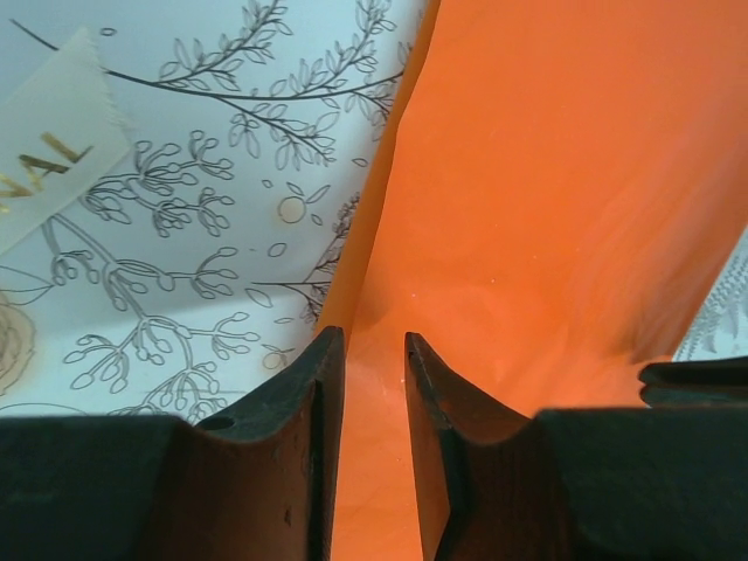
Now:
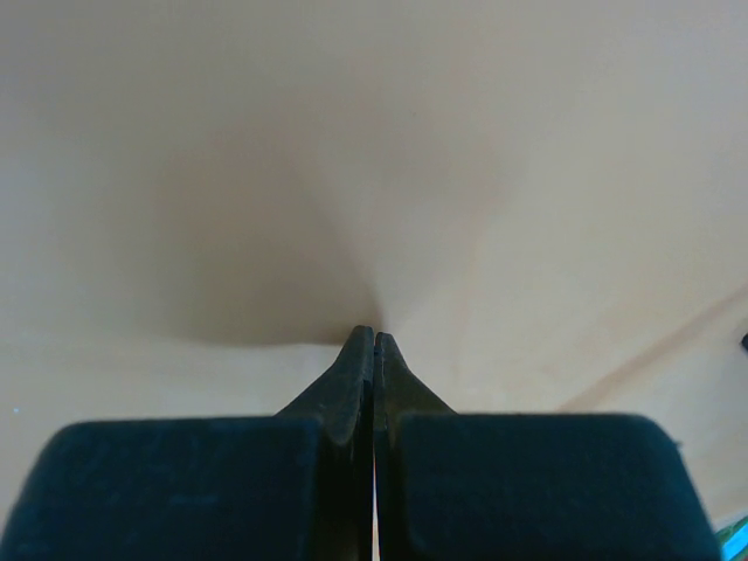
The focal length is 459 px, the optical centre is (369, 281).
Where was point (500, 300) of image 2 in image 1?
[532, 337]
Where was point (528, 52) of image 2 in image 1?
[490, 214]
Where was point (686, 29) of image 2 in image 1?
[584, 134]
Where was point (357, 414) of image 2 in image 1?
on the gripper
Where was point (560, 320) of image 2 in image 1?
[578, 323]
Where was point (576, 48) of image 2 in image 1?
[518, 192]
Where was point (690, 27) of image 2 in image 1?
[586, 131]
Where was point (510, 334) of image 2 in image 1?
[547, 351]
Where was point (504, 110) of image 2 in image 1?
[489, 249]
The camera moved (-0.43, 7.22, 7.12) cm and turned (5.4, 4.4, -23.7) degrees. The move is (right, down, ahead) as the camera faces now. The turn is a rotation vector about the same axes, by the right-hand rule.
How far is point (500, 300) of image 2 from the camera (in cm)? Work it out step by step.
In image 1: (532, 337)
Lens distortion: small
Corrected for the turn = (532, 337) rotated by (-5.4, -4.4, 23.7) degrees = (453, 433)
Shift in y = 433 − 300 = 133 px
Pixels from centre = 433 − 281 = 152 px
Depth = (focal length × move down − pixels from centre × move ahead) / shift = (459 × 7.22 − 152 × 7.12) / 133 = (3313.98 − 1082.24) / 133 = 2231.74 / 133 = 16.8 cm
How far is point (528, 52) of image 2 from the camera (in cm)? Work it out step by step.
In image 1: (490, 214)
Lens distortion: small
Corrected for the turn = (490, 214) rotated by (-5.4, -4.4, 23.7) degrees = (461, 303)
Shift in y = 303 − 52 = 251 px
Pixels from centre = 303 − 281 = 22 px
Depth = (focal length × move down − pixels from centre × move ahead) / shift = (459 × 7.22 − 22 × 7.12) / 251 = (3313.98 − 156.64) / 251 = 3157.34 / 251 = 12.6 cm
